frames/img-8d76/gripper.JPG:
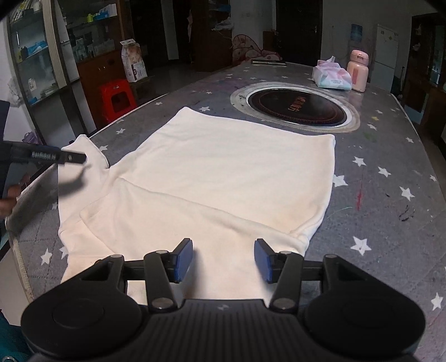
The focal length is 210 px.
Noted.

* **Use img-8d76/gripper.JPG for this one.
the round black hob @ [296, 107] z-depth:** 42.8 centimeters
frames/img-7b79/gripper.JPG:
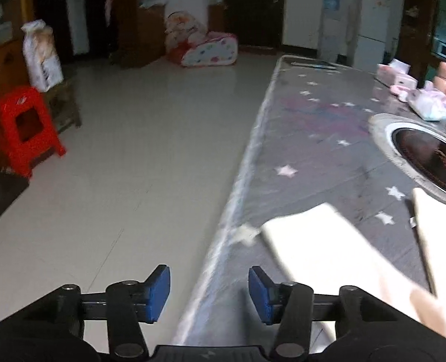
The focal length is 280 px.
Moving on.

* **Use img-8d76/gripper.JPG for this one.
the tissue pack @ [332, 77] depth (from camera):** 51.0 centimeters
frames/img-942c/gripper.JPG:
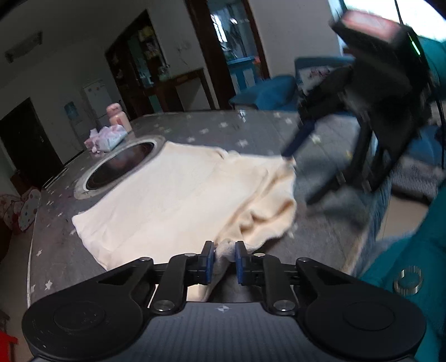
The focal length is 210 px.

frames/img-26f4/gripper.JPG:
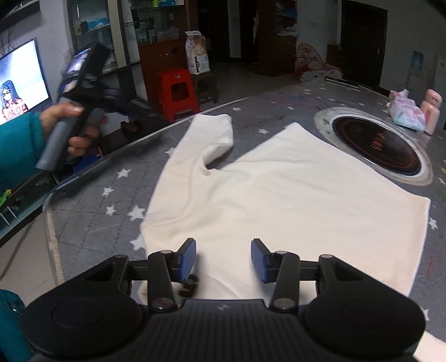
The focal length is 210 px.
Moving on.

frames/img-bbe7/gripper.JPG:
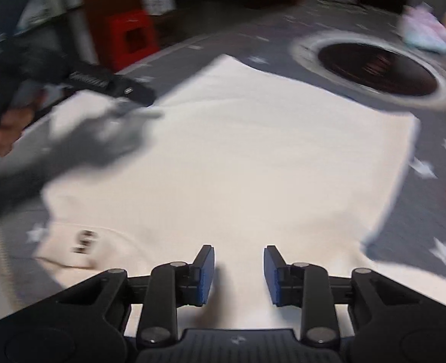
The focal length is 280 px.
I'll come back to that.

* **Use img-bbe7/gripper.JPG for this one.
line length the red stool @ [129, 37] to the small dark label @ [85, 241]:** 202.7 centimeters
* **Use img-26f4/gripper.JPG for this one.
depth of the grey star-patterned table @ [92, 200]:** 26.3 centimeters
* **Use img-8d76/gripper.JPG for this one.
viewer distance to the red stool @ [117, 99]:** 169.8 centimeters
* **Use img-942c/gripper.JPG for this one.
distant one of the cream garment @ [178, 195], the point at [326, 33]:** The point at [326, 33]
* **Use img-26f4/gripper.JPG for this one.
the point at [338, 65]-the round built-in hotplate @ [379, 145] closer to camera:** The round built-in hotplate @ [379, 145]
